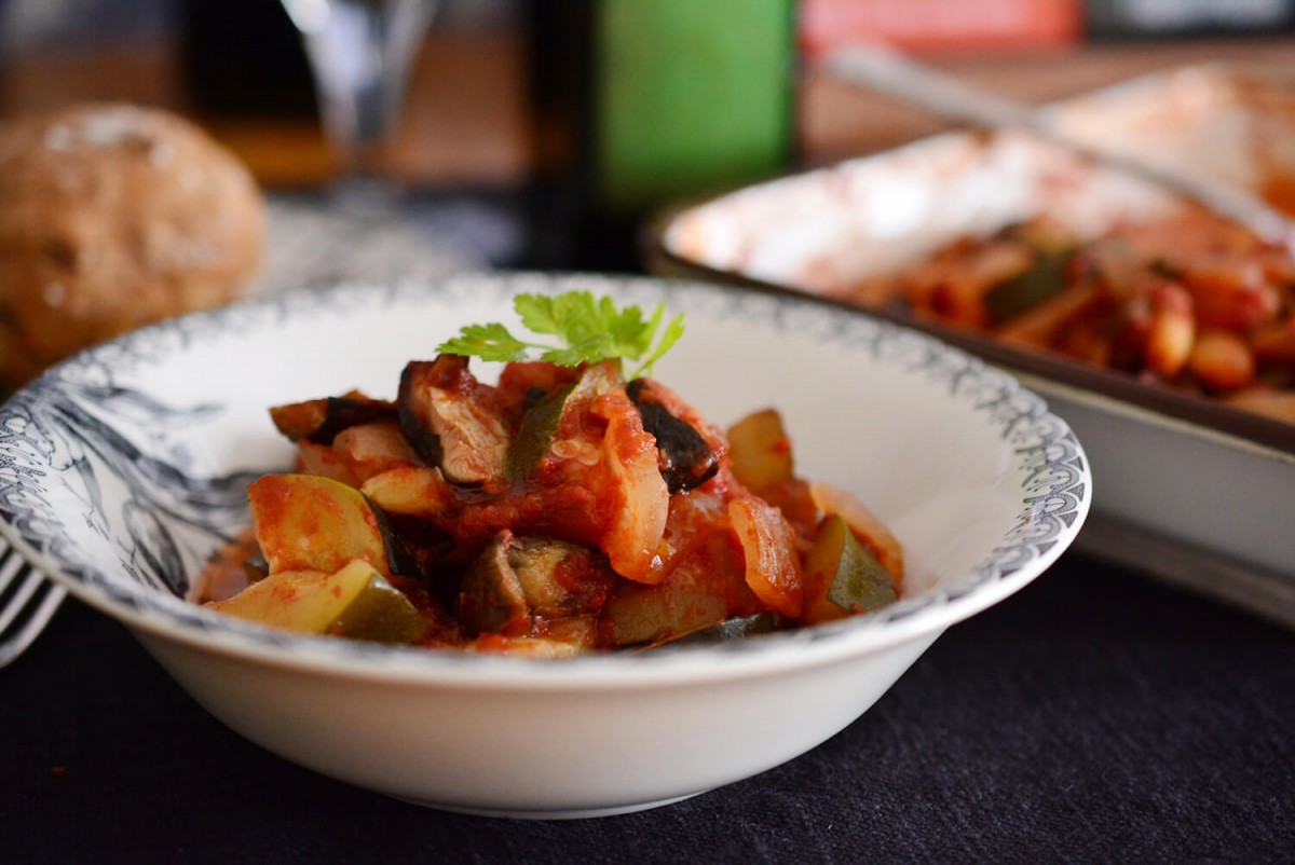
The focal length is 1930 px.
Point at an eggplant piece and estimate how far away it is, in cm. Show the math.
Pixel: (526, 586)
Opposite edges: (459, 595), (609, 574)
Apparent size = √((609 − 459)² + (595 − 574)²) = 151 px
Actual size ≈ 2.7 cm
Distance from the camera = focal length × actual size / apparent size = 1930 × 2.7 / 151 = 34.5 cm
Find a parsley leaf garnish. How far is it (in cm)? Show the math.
Pixel: (572, 333)
Opposite edges: (438, 348), (681, 330)
Apparent size = √((681 − 438)² + (348 − 330)²) = 244 px
Actual size ≈ 4.7 cm
Distance from the camera = focal length × actual size / apparent size = 1930 × 4.7 / 244 = 37.2 cm
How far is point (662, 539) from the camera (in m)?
0.34
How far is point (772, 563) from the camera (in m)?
0.35
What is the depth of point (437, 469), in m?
0.35
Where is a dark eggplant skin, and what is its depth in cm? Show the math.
Pixel: (329, 415)
Opposite edges: (274, 424), (395, 407)
Apparent size = √((395 − 274)² + (424 − 407)²) = 122 px
Actual size ≈ 2.3 cm
Distance from the camera = focal length × actual size / apparent size = 1930 × 2.3 / 122 = 36.4 cm
